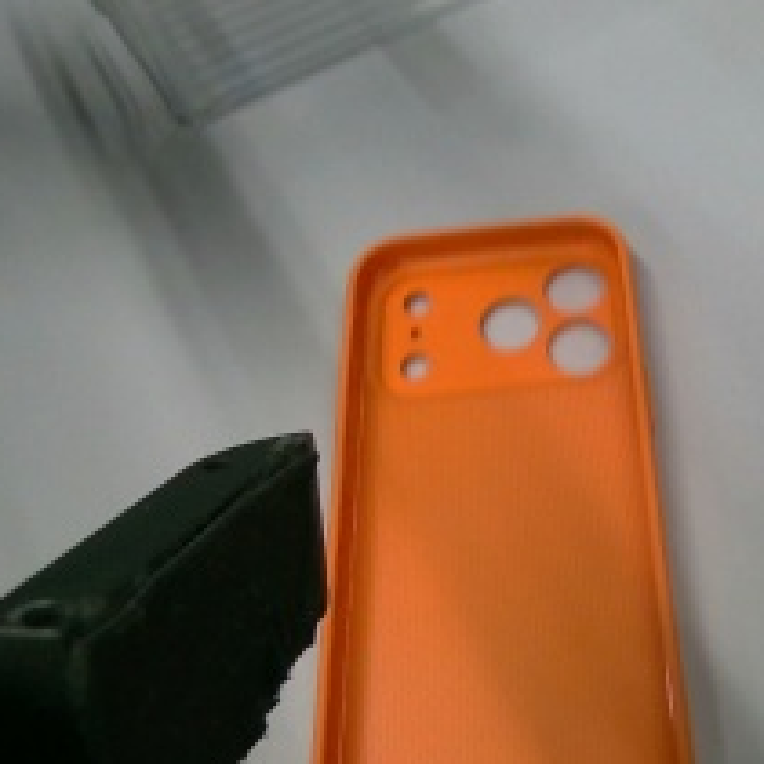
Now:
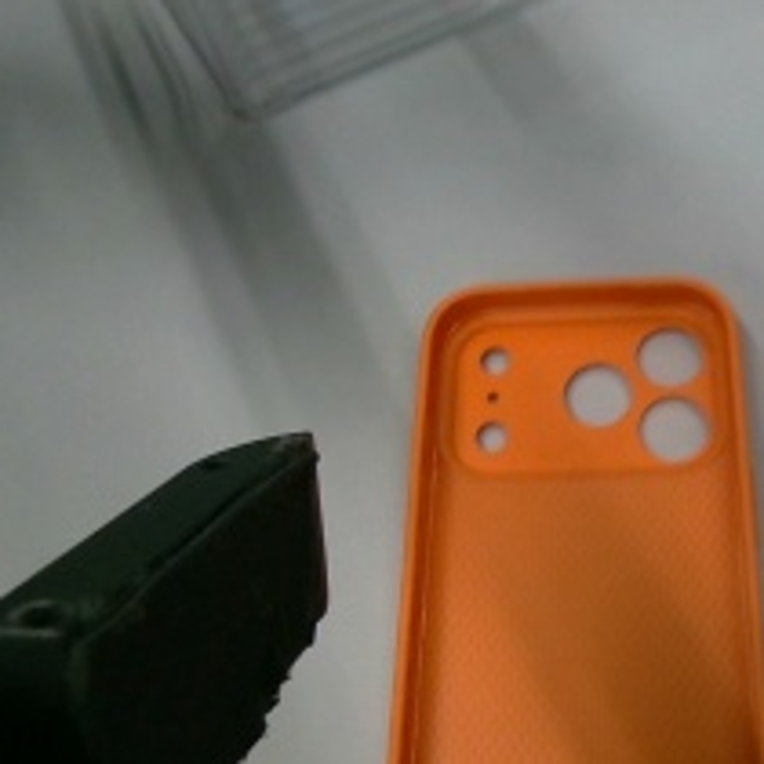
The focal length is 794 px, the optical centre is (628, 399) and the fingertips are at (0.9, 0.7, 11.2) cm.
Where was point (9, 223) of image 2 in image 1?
out of view
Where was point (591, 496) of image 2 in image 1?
[505, 408]
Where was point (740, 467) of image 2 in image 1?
[635, 372]
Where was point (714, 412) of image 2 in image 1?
[614, 331]
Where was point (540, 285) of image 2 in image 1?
[453, 232]
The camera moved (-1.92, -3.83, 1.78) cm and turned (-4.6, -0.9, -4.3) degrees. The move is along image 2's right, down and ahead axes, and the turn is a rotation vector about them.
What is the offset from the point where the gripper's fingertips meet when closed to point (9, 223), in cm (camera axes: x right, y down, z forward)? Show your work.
Match in image 1: out of view, so can't triangulate
Estimated depth ≈ 23.1 cm
Right of the camera ≈ -18.3 cm
Down from the camera ≈ -5.2 cm
Offset = (right, down, depth) - fingertips = (-18.3, -5.2, 23.1) - (0.9, 0.7, 11.2) = (-19.2, -5.9, 11.9) cm
Between the fingers? no
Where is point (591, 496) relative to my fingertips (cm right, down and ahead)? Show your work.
Match in image 1: (505, 408)
Lens distortion: small
Corrected for the turn = (505, 408) rotated by (4.6, 0.9, 4.3) degrees = (519, 335)
Shift in y = 335 - 496 = -161 px
Pixels from centre = 335 - 399 = -64 px
Depth = (focal length × move down - pixels from centre × move ahead) / shift = (794 × (-3.83) - (-64) × 1.78) / (-161) = (-3041.02 - (-113.92)) / (-161) = -2927.1 / (-161) = 18.2 cm
Right of the camera = (x - centre x) × depth / focal length = (591 - 628) × 18.2 / 794 = -0.8 cm
Down from the camera = (y - centre y) × depth / focal length = (496 - 399) × 18.2 / 794 = 2.2 cm
Offset = (right, down, depth) - fingertips = (-0.8, 2.2, 18.2) - (0.9, 0.7, 11.2) = (-1.7, 1.5, 7.0) cm
Between the fingers? no
